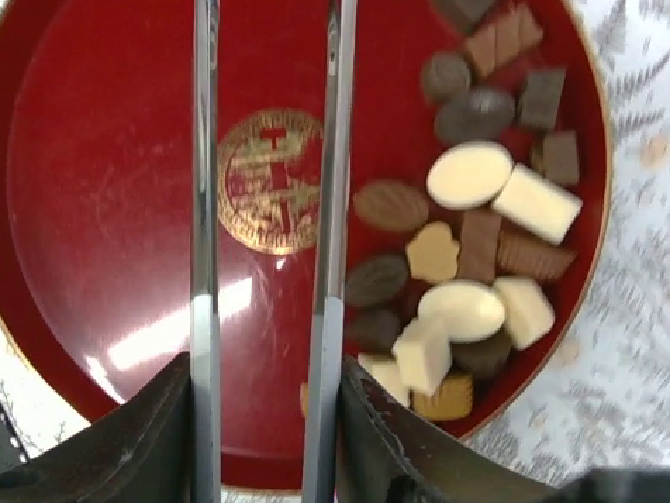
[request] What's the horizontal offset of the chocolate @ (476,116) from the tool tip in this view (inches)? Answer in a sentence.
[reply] In the left-right direction, the chocolate @ (476,116) is displaced from the claw by 4 inches right.
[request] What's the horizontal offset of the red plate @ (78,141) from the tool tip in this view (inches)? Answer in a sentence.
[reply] In the left-right direction, the red plate is displaced from the claw by 4 inches left.
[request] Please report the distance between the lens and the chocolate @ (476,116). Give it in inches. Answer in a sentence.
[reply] The distance from the camera to the chocolate @ (476,116) comes out to 11 inches.
